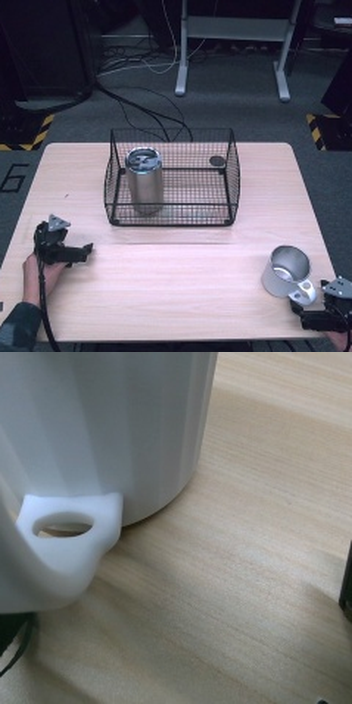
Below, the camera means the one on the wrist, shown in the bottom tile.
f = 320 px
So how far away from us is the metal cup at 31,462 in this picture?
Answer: Around 0.072 meters.
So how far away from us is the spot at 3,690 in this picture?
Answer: Around 0.080 meters.
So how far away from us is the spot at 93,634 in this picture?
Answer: Around 0.089 meters.
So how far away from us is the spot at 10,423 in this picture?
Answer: Around 0.063 meters.
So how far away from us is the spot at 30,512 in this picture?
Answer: Around 0.079 meters.
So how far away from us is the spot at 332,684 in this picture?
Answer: Around 0.086 meters.
